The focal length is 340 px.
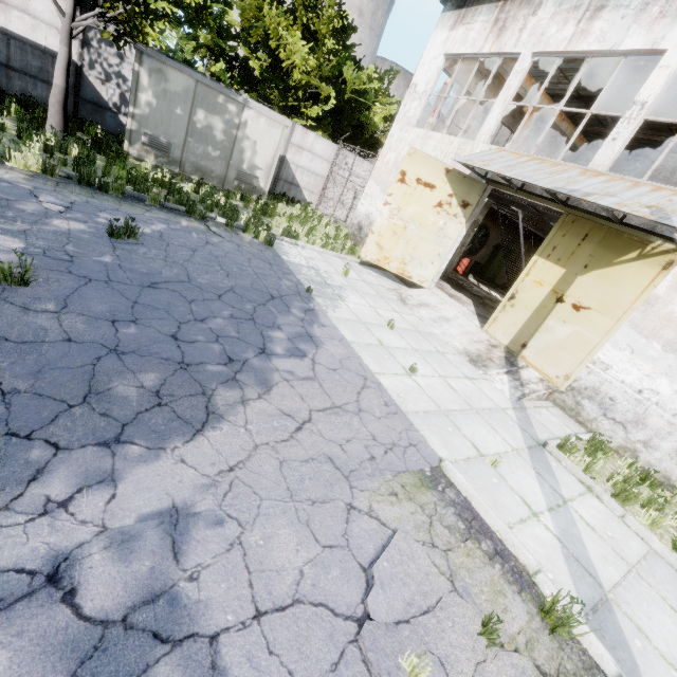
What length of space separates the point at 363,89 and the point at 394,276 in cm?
1389

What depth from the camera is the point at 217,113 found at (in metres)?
12.7

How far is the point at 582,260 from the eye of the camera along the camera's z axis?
865 cm

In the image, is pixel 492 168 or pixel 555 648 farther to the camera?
pixel 492 168

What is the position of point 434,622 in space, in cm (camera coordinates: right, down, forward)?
(81, 242, 288)

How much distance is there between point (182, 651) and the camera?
6.91 feet

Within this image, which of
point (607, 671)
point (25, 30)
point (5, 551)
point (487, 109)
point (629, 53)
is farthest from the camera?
point (487, 109)

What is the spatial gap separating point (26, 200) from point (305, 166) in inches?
589

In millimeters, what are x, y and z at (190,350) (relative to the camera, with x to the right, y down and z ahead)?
(-2001, 165, 4590)

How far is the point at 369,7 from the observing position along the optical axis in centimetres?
6762

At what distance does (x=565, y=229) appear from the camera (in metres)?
9.04

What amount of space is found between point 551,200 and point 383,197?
24.5ft

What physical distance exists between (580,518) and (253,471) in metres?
4.94

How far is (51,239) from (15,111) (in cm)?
947

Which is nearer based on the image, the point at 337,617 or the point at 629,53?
the point at 337,617

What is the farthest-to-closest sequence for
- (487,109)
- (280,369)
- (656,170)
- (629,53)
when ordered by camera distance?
(656,170), (487,109), (629,53), (280,369)

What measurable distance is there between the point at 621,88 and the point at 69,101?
2224 cm

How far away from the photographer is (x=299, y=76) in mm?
15914

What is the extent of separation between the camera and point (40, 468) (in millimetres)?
2637

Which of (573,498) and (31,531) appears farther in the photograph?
(573,498)

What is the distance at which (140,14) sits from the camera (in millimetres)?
9922

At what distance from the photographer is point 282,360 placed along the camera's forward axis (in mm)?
5328

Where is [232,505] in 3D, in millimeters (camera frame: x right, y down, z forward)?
(-949, 1487, 3021)
